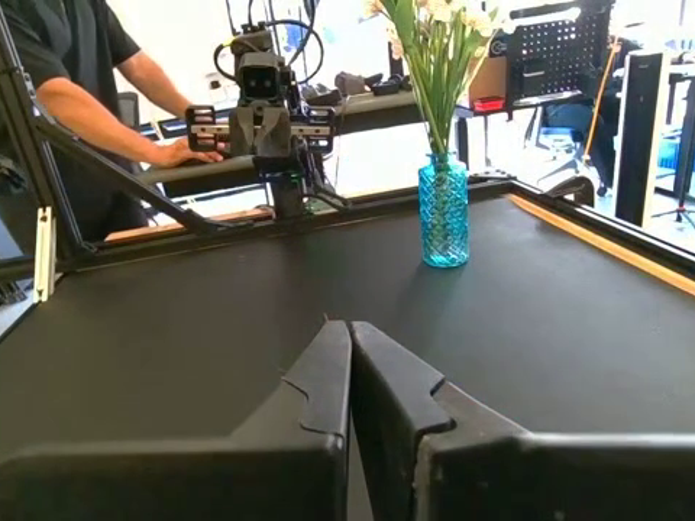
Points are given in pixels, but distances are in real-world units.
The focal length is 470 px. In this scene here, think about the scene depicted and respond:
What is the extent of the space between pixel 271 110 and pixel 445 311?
30.0 centimetres

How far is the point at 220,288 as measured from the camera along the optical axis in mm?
583

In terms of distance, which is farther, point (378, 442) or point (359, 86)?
point (359, 86)

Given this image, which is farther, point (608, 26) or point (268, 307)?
point (608, 26)

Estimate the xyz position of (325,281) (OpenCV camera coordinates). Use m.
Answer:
(-0.028, 0.025, 0.565)

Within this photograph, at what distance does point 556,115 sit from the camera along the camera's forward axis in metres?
2.946

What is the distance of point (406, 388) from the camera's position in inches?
2.88

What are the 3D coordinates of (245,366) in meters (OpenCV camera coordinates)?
(-0.092, 0.095, 0.416)

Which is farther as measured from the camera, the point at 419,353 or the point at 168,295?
the point at 168,295

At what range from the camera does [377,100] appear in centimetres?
111.7

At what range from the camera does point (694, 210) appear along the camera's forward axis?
112.80 inches

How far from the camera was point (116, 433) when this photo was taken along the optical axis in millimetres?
349

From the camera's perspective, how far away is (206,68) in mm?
2903

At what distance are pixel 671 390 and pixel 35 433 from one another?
1.557ft

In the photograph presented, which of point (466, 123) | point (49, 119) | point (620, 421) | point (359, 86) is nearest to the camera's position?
point (620, 421)

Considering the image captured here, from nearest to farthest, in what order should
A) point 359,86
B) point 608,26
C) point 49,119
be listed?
point 49,119, point 359,86, point 608,26

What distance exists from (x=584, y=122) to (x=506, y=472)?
3.116 metres

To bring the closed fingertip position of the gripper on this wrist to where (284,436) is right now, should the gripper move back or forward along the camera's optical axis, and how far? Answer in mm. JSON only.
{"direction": "back", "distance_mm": 53}

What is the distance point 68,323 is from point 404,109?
2.749 ft

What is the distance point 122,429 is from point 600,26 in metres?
2.620

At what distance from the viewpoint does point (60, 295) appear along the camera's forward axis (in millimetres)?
622

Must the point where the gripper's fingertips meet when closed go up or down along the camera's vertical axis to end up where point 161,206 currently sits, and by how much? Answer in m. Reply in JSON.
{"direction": "up", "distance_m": 0.102}

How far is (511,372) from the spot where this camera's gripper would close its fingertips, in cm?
29.7

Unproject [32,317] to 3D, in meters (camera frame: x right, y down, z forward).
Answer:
(-0.401, 0.073, 0.566)

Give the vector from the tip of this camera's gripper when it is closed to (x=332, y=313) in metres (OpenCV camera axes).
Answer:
(-0.019, 0.036, 0.380)

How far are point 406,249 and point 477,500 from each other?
1.923 feet

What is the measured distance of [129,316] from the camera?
1.763 ft
